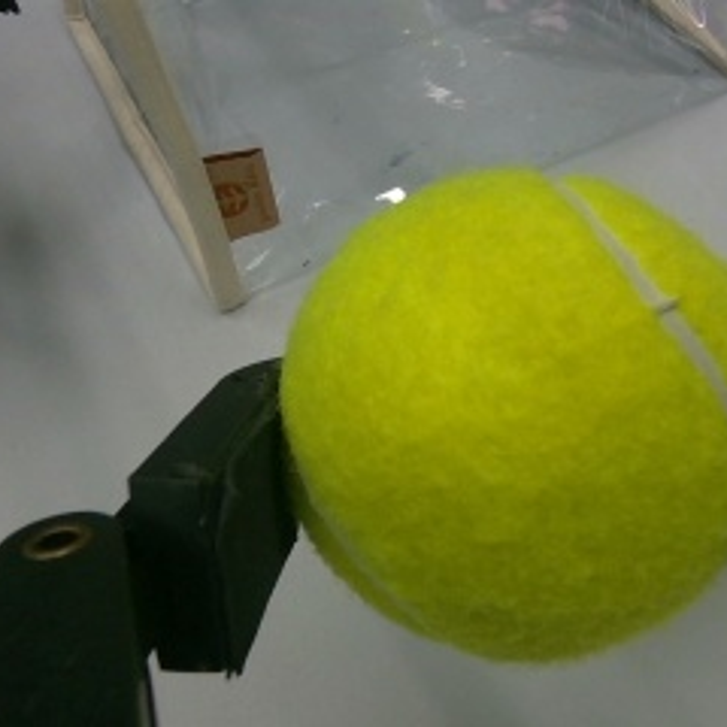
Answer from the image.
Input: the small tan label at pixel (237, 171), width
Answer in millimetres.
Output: Roughly 16 mm
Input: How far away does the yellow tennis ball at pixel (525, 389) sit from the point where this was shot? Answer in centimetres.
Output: Roughly 6.5 cm
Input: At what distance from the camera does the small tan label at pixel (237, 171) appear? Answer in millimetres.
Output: Roughly 194 mm
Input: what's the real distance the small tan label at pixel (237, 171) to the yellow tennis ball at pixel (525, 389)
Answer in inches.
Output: Roughly 6.3 in
